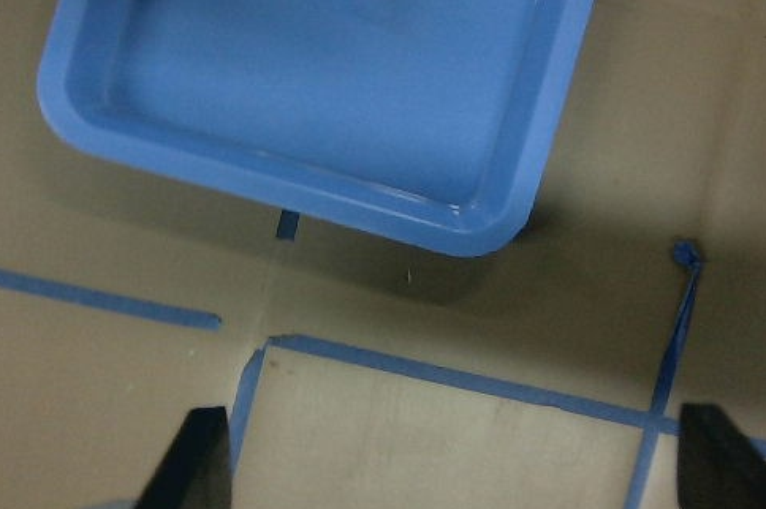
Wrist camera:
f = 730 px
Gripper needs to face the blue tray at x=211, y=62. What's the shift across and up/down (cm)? Move 11.8 cm left and 8.1 cm up.
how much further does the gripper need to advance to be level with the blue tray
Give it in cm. Estimated 25.9 cm.
